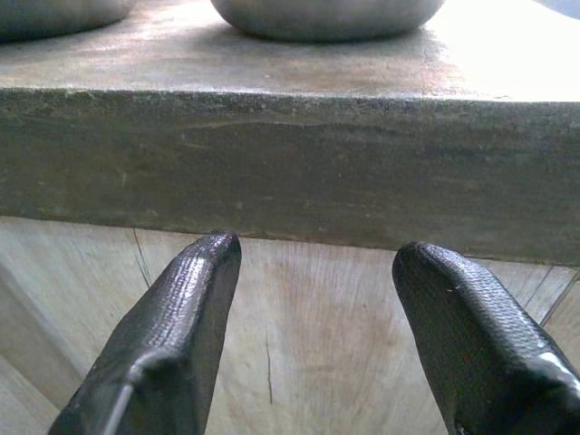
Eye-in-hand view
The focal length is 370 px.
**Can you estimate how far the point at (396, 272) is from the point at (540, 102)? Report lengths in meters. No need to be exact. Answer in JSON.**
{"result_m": 0.08}

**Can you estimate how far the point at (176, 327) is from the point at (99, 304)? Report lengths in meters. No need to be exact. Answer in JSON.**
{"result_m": 0.29}

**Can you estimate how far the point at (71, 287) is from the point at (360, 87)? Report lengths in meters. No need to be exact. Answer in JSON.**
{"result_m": 0.28}

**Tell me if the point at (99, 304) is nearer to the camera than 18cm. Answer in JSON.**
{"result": false}

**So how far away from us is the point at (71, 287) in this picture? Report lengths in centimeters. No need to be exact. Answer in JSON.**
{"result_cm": 30}

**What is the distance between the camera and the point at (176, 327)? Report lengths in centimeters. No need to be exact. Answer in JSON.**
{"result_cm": 6}

